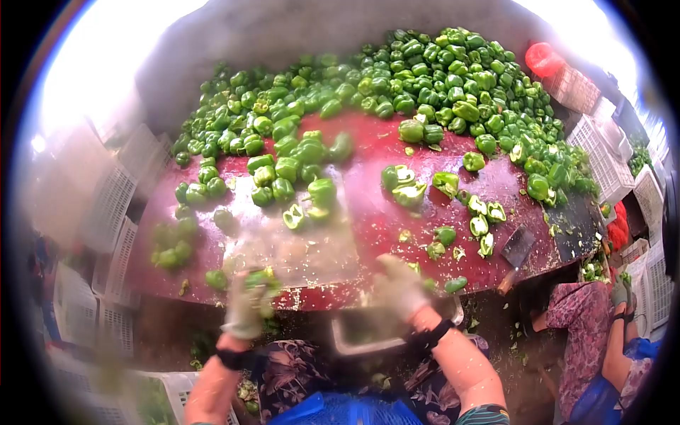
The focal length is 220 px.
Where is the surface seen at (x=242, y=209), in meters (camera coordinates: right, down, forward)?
(-0.347, -0.060, 0.665)

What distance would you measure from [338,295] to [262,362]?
0.264m

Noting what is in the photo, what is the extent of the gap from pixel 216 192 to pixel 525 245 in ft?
3.481

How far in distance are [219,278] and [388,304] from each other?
0.463 m

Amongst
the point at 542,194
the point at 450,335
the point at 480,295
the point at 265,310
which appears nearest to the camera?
the point at 450,335

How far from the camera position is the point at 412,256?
0.555 m

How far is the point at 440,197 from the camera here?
652 millimetres

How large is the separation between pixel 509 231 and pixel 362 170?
0.530m

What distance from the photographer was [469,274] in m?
0.513

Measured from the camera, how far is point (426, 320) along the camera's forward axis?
1.061ft

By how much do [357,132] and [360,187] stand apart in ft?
0.892

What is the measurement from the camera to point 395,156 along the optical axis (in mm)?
733

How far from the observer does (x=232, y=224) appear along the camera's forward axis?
63.1cm

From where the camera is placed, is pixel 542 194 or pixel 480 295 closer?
pixel 542 194

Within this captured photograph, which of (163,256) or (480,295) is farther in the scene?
(480,295)

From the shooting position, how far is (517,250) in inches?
20.33

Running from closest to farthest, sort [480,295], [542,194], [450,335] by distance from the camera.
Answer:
[450,335], [542,194], [480,295]

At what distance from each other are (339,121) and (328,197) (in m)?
0.446

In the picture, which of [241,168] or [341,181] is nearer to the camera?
[341,181]

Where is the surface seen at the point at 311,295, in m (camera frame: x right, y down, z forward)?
(-0.090, 0.175, 0.536)

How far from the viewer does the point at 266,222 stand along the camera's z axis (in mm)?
638

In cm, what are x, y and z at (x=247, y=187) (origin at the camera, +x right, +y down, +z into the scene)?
(-35.7, -14.0, 71.5)

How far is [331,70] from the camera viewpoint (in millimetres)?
883
